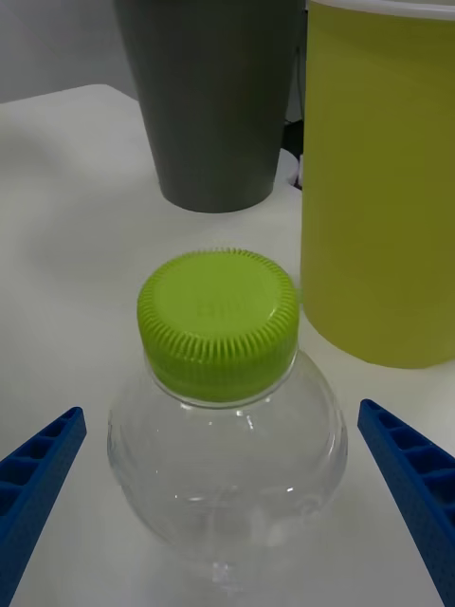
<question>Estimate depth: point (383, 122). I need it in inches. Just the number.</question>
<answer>7.0</answer>
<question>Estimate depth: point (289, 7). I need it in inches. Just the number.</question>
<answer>12.7</answer>
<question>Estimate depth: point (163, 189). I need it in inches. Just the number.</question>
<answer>19.5</answer>
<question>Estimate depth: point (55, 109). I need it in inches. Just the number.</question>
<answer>30.5</answer>
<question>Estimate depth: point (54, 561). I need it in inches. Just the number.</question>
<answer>8.4</answer>
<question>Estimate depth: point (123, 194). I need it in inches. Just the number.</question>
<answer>20.3</answer>
